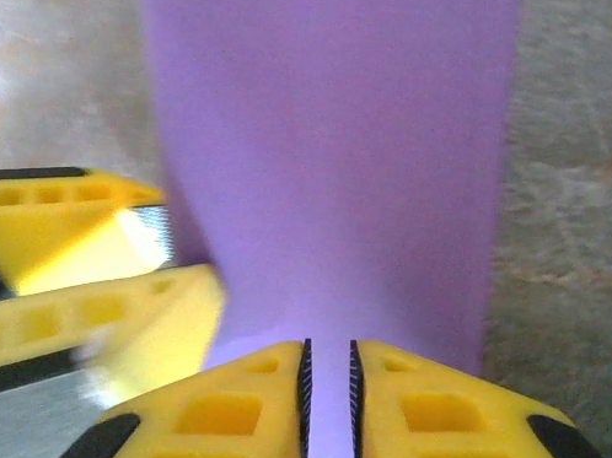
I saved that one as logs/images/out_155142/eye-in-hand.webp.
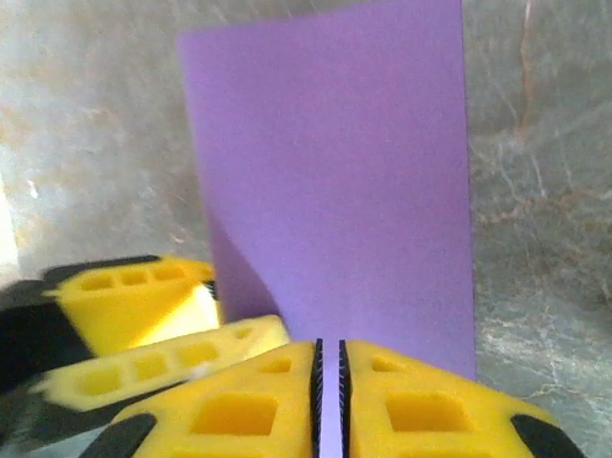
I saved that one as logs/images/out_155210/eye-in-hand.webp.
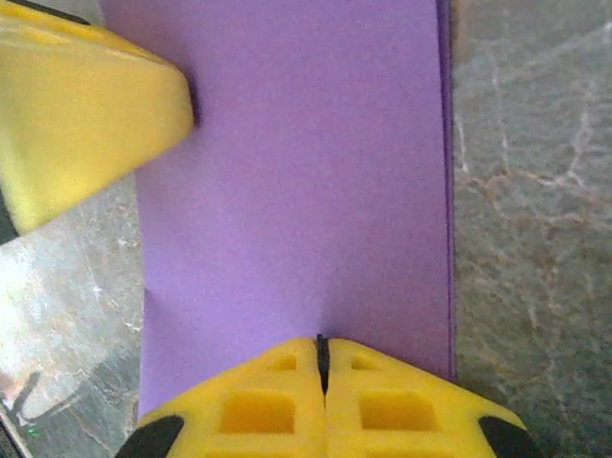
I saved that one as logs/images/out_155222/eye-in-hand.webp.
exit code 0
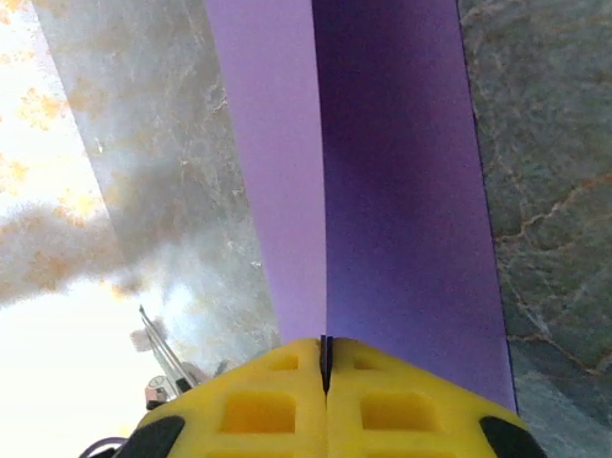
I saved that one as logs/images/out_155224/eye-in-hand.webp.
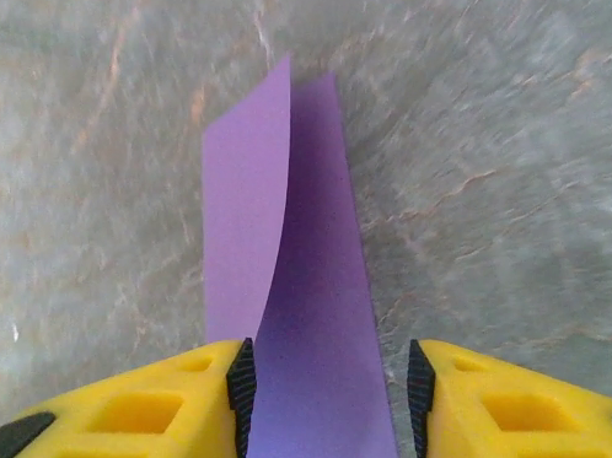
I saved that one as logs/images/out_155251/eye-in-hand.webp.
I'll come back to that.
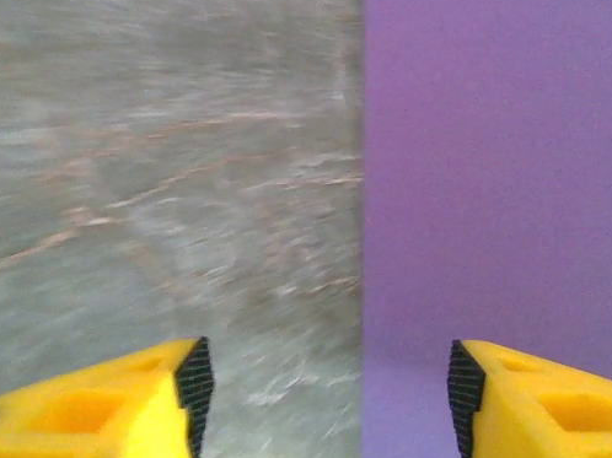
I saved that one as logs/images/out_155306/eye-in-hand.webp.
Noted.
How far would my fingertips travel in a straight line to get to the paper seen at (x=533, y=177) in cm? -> 8.2 centimeters.
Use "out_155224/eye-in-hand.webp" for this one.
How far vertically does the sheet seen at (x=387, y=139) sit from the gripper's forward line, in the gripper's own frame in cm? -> About 3.9 centimeters up.
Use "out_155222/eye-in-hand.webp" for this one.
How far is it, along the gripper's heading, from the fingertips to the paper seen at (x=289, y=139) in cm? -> 1.3 centimeters more.
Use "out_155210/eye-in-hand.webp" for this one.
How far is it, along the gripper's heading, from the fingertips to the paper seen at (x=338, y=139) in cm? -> Around 5.5 centimeters to go.
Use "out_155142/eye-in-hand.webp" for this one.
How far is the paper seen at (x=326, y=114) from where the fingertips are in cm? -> Looks like 5.1 centimeters.
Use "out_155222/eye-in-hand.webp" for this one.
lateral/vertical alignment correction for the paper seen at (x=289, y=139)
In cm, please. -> About 0.8 centimeters to the left and 4.2 centimeters up.
